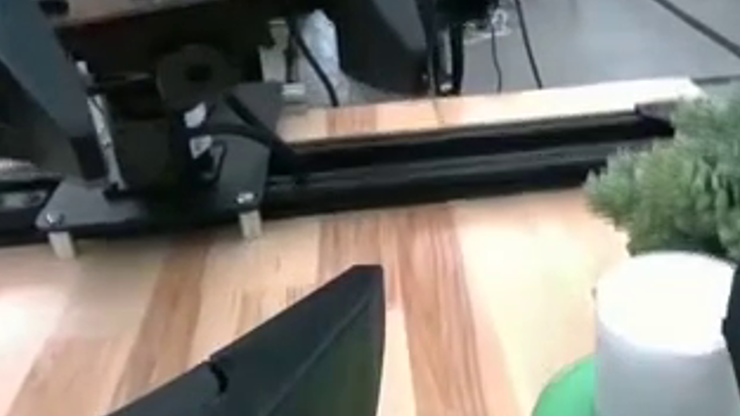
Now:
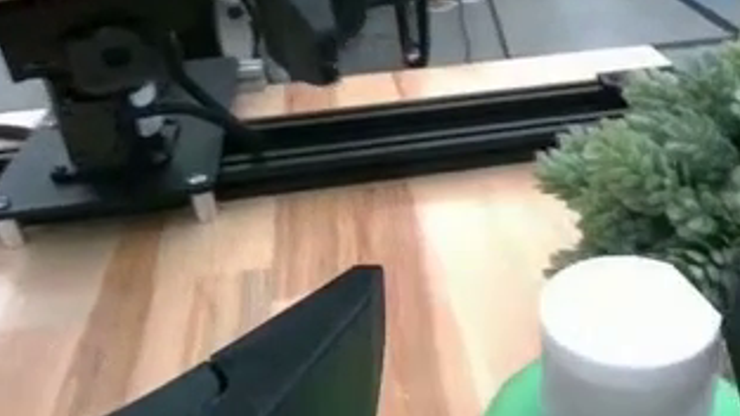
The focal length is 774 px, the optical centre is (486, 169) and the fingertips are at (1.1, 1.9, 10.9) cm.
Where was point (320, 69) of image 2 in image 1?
[415, 83]
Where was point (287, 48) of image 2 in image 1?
[372, 66]
